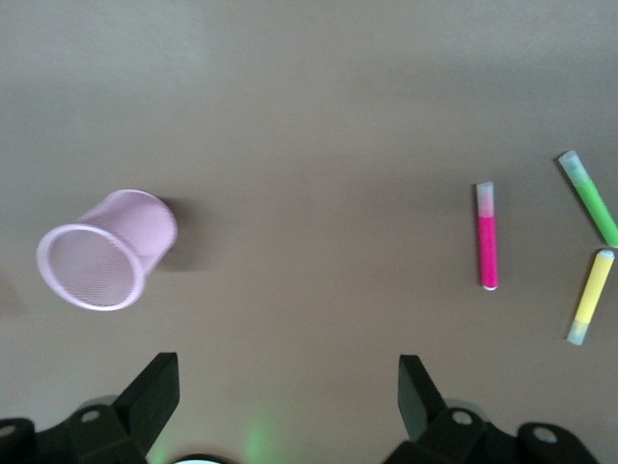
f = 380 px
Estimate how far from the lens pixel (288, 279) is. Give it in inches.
17.4 in, roughly.

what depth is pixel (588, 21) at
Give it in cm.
About 31.9 cm from the camera.

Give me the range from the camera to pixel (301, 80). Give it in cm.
Somewhere near 34.7 cm.

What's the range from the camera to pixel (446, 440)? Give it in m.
Pixel (446, 440) sits about 0.094 m away.

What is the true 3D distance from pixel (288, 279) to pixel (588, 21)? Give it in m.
~0.375 m

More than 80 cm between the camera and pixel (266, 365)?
Nope

